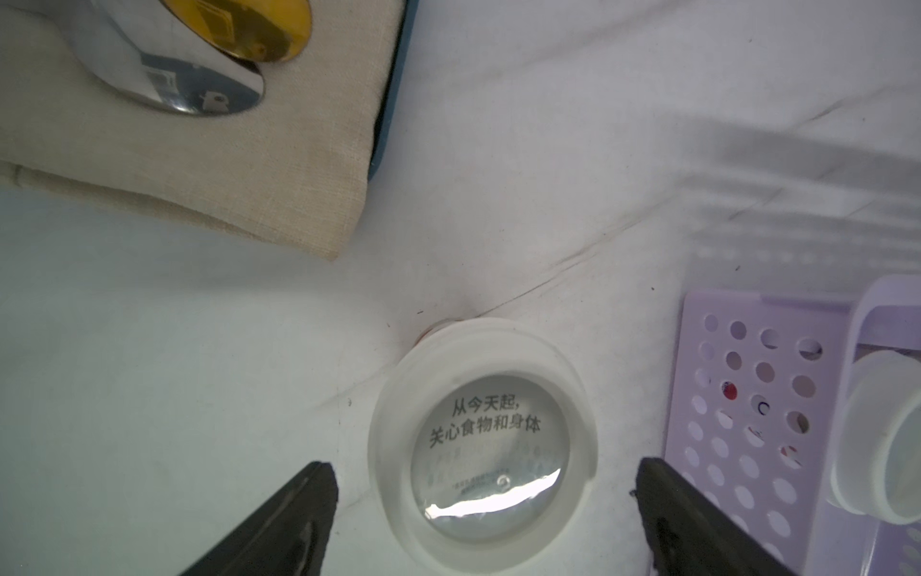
Does the beige woven cloth at [264, 173] have to be shifted right or left in the frame to come in line with the gripper?
right
Is the lilac basket at [765, 351] located right or left of the gripper in the camera view?
right
To get the lilac basket at [765, 351] onto the beige woven cloth at [264, 173], is the required image direction down or up?
up
